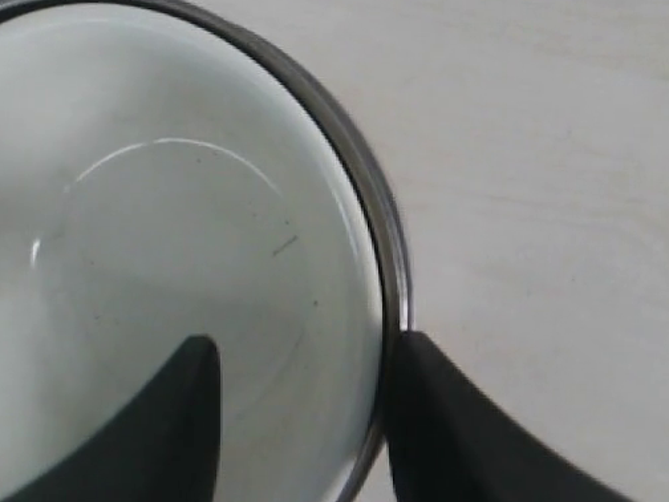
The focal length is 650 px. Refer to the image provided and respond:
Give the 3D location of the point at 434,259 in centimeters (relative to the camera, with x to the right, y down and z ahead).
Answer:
(3.1, 0.3, 20.4)

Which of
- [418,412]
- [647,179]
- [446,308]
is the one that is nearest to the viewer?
[418,412]

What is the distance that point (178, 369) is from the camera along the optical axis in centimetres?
10.1

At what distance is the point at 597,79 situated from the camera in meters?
0.187

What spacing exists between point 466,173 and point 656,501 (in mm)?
103

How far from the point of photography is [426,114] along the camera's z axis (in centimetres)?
20.3

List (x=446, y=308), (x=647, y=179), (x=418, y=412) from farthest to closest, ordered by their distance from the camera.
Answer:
(x=446, y=308) → (x=647, y=179) → (x=418, y=412)

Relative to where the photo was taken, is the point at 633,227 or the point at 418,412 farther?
the point at 633,227

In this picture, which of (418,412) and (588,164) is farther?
(588,164)

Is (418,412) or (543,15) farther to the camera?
(543,15)

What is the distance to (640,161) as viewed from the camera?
0.184 metres

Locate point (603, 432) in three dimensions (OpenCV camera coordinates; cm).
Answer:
(7.4, 5.0, 19.0)

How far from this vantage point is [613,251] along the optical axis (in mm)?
187

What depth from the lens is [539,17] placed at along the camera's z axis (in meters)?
0.191

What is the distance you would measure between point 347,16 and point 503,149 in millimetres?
67

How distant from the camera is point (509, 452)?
8.2cm

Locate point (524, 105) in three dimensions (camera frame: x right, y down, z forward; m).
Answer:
(0.056, -0.043, 0.194)

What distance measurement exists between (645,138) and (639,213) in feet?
0.067

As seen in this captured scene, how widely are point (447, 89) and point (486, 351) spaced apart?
8.0 centimetres

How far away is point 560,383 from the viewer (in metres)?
0.193

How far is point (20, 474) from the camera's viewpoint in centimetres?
16.4

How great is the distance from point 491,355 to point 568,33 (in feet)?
0.316

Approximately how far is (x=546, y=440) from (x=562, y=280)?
46 millimetres
